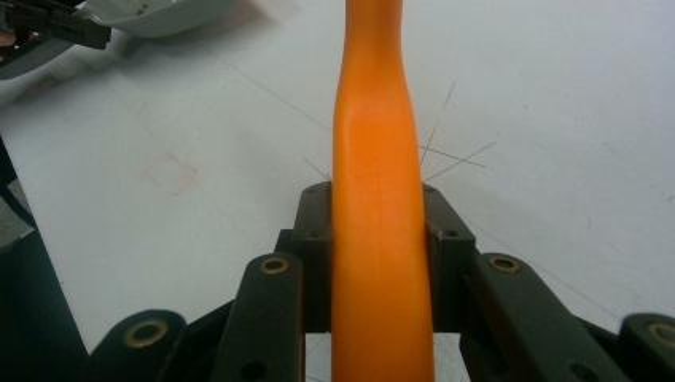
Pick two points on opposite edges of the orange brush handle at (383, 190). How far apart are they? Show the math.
Actual size ~ 2.2 cm
Edges: (333, 192), (421, 189)
Size in the image = sqrt((421 - 333)**2 + (192 - 189)**2) = 88 px
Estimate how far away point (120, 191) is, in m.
0.260
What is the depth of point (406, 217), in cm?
8.3
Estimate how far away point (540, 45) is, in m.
0.243
